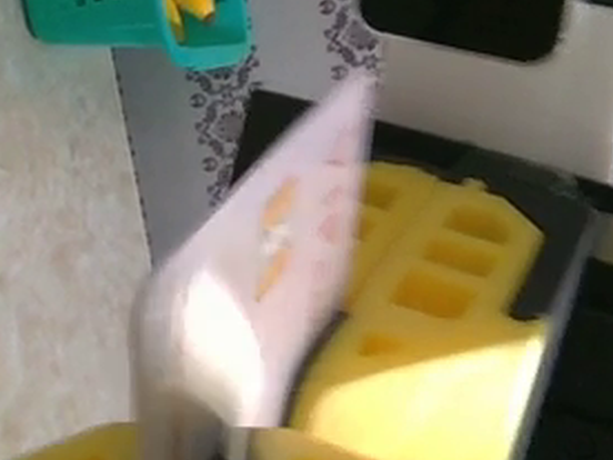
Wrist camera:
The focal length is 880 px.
Range to point (x=156, y=121), in inches? 32.0 inches.
Range to point (x=443, y=261), in inches? 5.5 inches.
Range to point (x=547, y=141), in inches? 7.3 inches.
Range to point (x=443, y=365), in inches? 4.6 inches.
